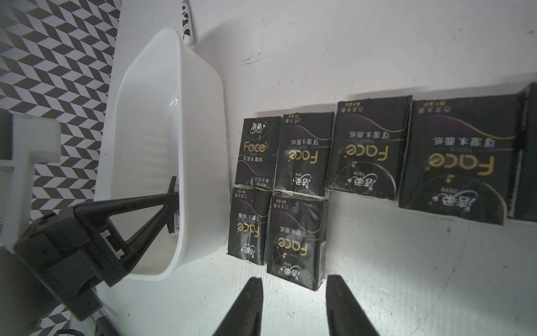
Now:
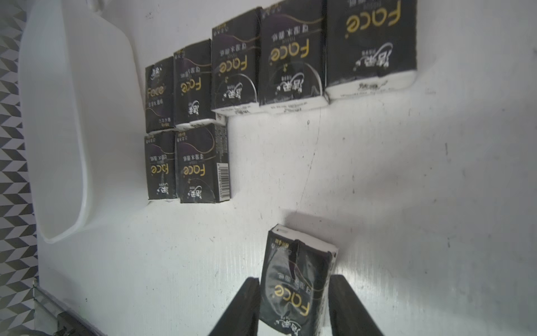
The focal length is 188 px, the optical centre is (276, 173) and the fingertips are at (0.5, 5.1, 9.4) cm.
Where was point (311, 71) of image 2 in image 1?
[494, 195]
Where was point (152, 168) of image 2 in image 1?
[239, 225]
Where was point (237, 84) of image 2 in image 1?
[369, 173]
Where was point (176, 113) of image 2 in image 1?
[277, 177]
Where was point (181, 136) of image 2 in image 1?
[280, 203]
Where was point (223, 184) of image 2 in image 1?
[322, 267]
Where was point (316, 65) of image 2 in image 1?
[502, 189]
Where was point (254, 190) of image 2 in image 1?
[357, 281]
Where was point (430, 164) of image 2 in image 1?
out of view
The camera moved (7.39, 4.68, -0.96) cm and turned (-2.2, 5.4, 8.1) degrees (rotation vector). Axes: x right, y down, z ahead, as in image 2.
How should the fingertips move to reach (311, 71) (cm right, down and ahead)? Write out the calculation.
Same point in image 1: (494, 195)
Lens distortion: small
With the camera's turn undone = (494, 195) rotated by (2.2, -5.4, -8.1) degrees = (457, 159)
Disparity in x = 457 - 311 = 146 px
Pixels from centre = 457 - 276 = 181 px
Depth = (focal length * move right - pixels from centre * move ahead) / disparity = (188 * 7.39 - 181 * (-0.96)) / 146 = (1389.32 - (-173.76)) / 146 = 1563.08 / 146 = 10.7 cm
Right of the camera ≈ 1.9 cm
Down from the camera ≈ -5.4 cm
From the fingertips = (right, down, depth) - fingertips = (1.9, -5.4, 10.7) - (0.5, 5.1, 9.4) = (1.4, -10.5, 1.3) cm
Between the fingers? no
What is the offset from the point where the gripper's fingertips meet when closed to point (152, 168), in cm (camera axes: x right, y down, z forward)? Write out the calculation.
Same point in image 1: (239, 225)
Lens distortion: small
With the camera's turn undone = (239, 225) rotated by (2.2, -5.4, -8.1) degrees = (228, 224)
Disparity in x = 228 - 152 = 76 px
Pixels from centre = 228 - 276 = -48 px
Depth = (focal length * move right - pixels from centre * move ahead) / disparity = (188 * 7.39 - (-48) * (-0.96)) / 76 = (1389.32 - 46.08) / 76 = 1343.24 / 76 = 17.7 cm
Right of the camera = (x - centre x) * depth / focal length = (152 - 276) * 17.7 / 188 = -11.7 cm
Down from the camera = (y - centre y) * depth / focal length = (168 - 173) * 17.7 / 188 = -0.5 cm
From the fingertips = (right, down, depth) - fingertips = (-11.7, -0.5, 17.7) - (0.5, 5.1, 9.4) = (-12.2, -5.6, 8.3) cm
Between the fingers? no
